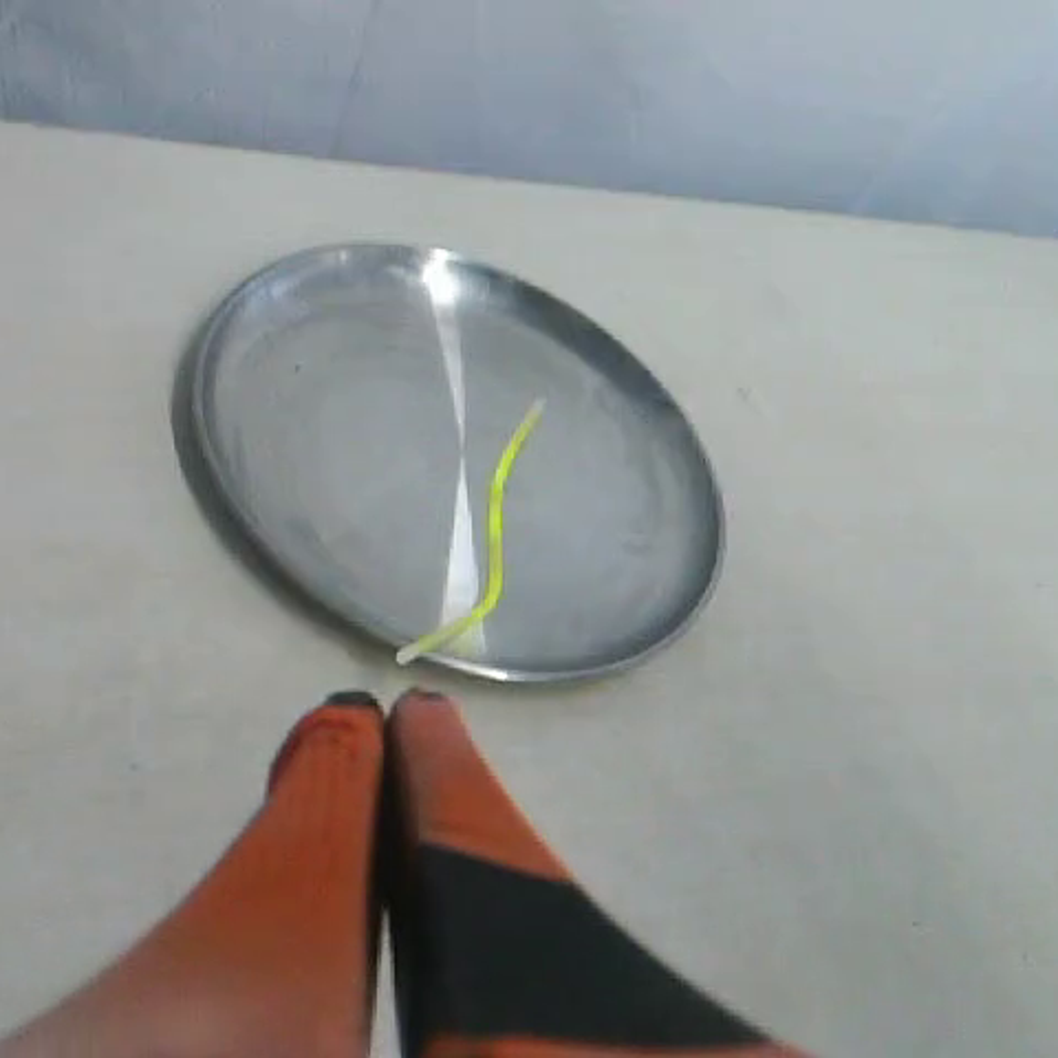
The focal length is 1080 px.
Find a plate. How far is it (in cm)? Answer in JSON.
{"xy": [362, 380], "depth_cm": 51.4}
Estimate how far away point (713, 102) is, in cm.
80.9
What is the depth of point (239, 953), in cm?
6.9
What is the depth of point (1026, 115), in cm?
89.5
